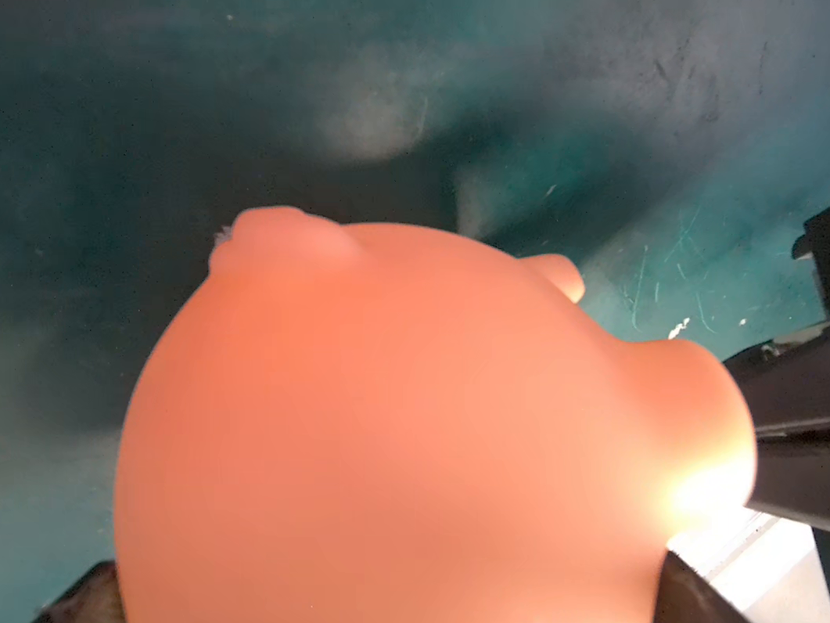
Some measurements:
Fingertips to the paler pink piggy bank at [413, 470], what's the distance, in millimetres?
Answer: 29
